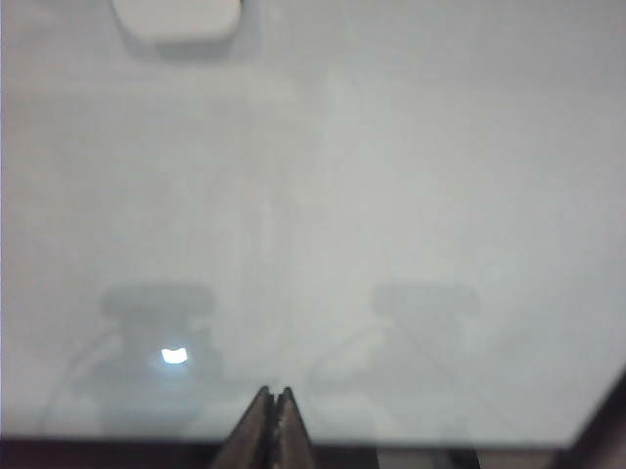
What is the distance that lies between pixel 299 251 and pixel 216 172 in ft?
0.264

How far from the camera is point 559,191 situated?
0.974ft

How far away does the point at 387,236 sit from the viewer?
0.313 metres

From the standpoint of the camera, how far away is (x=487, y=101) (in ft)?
0.850

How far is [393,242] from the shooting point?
0.316 meters

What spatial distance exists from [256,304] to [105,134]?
154mm

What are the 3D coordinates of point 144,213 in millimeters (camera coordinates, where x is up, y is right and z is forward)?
(13, -116, 296)

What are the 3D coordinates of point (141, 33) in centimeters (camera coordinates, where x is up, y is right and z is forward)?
(10.2, -9.0, 22.8)

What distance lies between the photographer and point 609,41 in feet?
0.790

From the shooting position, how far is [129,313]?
0.332 meters

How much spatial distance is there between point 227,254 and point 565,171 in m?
0.232

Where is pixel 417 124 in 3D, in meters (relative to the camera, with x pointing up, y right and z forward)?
(0.065, 0.059, 0.266)

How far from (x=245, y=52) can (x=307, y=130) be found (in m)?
0.055

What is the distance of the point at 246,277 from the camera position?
32.4 centimetres

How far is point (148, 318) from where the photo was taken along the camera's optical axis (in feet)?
1.100

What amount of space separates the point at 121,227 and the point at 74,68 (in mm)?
104

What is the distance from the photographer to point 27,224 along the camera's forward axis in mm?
298

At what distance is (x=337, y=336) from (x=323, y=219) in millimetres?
104
